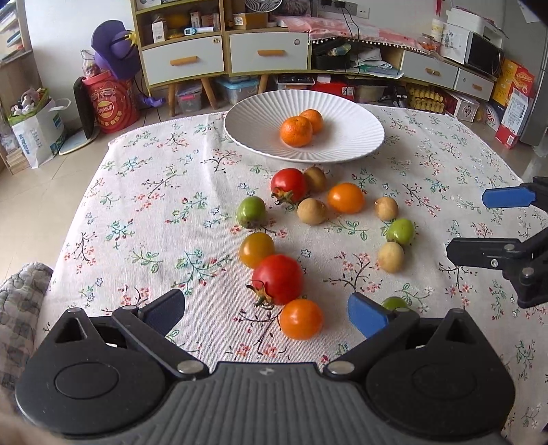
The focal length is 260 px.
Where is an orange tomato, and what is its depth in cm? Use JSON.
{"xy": [301, 319], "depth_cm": 16.1}
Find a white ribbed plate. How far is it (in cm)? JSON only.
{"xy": [360, 144], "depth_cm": 29.0}
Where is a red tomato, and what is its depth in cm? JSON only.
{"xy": [278, 279], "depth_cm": 17.9}
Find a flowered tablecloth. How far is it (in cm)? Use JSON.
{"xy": [144, 212], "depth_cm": 26.3}
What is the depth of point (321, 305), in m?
0.196
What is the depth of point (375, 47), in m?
0.991
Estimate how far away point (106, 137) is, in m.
1.073
